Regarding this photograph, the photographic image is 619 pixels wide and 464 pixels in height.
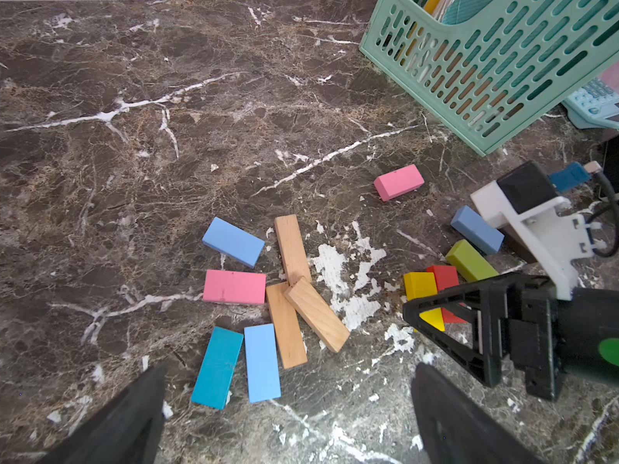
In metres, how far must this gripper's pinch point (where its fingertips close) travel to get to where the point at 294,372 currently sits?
0.182

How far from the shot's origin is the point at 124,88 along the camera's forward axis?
316mm

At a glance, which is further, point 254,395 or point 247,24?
point 247,24

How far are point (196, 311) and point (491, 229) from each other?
368mm

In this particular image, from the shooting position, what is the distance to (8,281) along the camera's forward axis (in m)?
0.222

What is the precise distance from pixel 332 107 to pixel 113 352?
381 millimetres

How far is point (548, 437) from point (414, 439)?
0.515 feet

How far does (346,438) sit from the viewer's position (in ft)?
0.818

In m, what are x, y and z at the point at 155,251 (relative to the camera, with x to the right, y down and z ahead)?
(-0.163, 0.019, 0.262)

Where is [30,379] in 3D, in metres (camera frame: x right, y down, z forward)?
(-0.240, 0.119, 0.204)

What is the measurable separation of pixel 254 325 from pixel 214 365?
50 millimetres

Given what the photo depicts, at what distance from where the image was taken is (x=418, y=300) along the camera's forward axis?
0.258 m

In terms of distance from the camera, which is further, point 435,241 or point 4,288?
point 435,241

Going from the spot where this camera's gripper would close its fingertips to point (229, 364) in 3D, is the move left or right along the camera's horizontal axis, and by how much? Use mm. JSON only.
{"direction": "left", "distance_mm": 67}

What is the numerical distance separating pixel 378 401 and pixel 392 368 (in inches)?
1.32

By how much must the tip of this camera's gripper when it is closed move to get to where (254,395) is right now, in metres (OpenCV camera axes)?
(-0.043, 0.088, 0.135)

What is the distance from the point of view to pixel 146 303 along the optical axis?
245 millimetres

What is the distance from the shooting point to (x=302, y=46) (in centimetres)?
41.1

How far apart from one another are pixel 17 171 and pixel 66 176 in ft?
0.155

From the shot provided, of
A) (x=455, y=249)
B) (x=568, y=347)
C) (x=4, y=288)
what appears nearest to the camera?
(x=568, y=347)

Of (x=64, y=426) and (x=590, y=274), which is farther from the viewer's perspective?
(x=590, y=274)

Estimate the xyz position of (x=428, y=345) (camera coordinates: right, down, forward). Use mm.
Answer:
(130, 118, 298)

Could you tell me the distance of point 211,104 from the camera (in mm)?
337

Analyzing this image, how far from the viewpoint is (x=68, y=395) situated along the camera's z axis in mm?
208

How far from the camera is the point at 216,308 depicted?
26.0 cm

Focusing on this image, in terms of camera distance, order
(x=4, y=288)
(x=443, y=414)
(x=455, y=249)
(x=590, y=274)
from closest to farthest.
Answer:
(x=443, y=414), (x=4, y=288), (x=455, y=249), (x=590, y=274)

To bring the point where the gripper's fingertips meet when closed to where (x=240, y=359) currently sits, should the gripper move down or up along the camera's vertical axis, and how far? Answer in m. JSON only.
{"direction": "down", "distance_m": 0.067}
